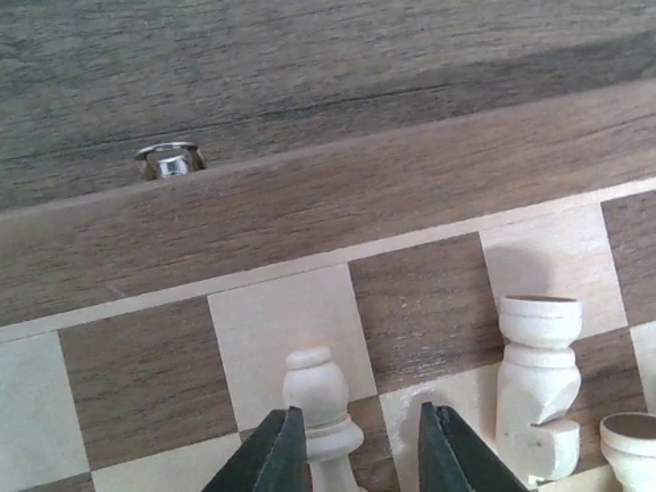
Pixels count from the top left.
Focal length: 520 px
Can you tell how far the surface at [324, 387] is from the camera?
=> ~101 mm.
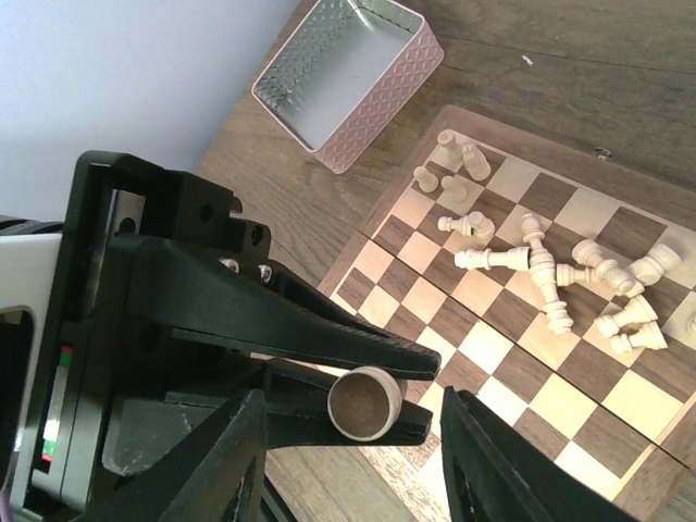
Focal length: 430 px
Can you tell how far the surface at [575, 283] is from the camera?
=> ~288 mm.
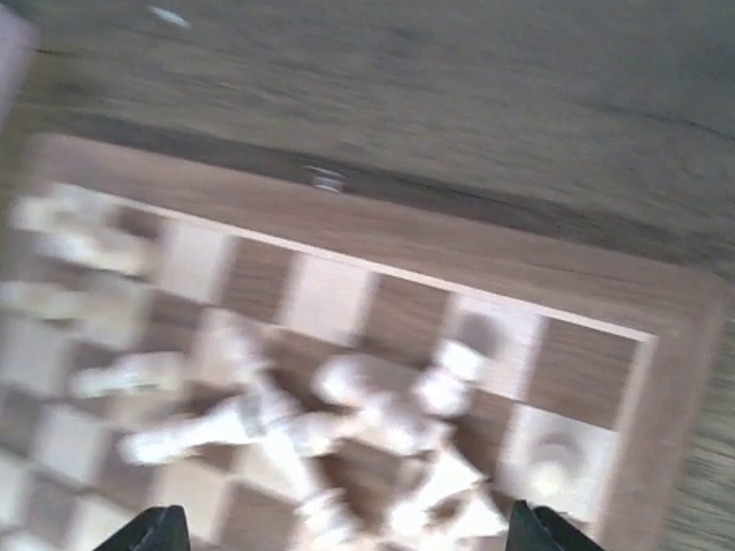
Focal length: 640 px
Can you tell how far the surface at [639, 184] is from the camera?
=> ~238 mm.
